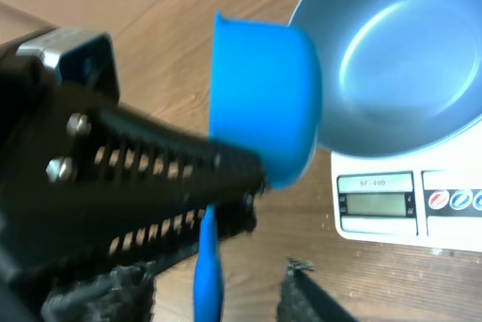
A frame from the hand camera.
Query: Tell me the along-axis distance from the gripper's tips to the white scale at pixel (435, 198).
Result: I'd say 14.3 centimeters.
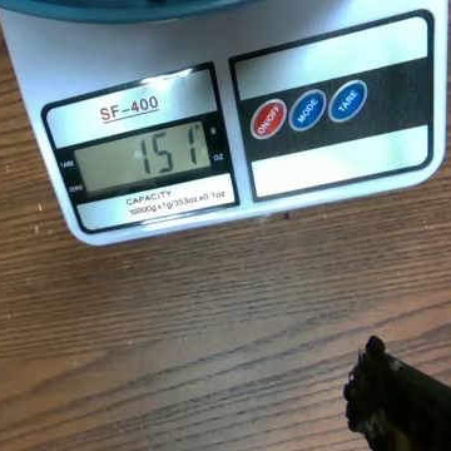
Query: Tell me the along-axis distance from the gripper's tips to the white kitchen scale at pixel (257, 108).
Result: I'd say 8.4 centimeters.
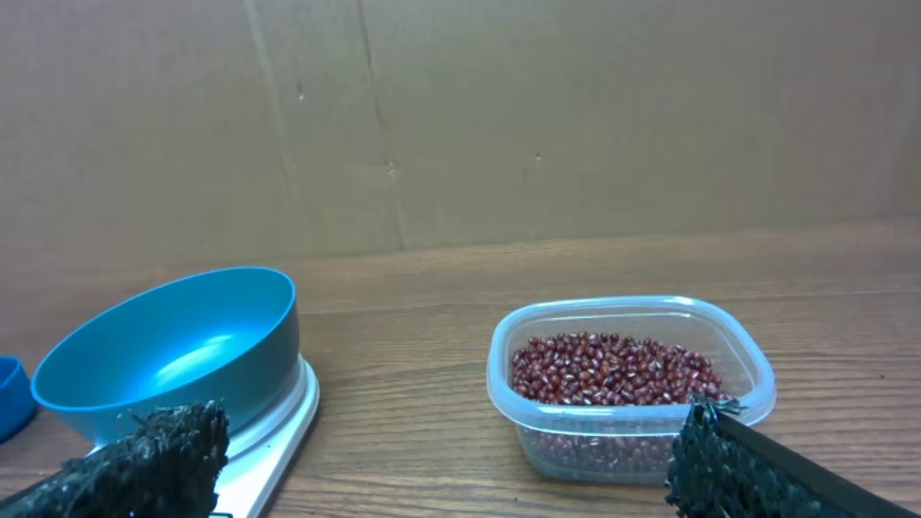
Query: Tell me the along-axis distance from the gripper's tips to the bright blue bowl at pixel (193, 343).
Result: I'd say 25.8 centimeters.
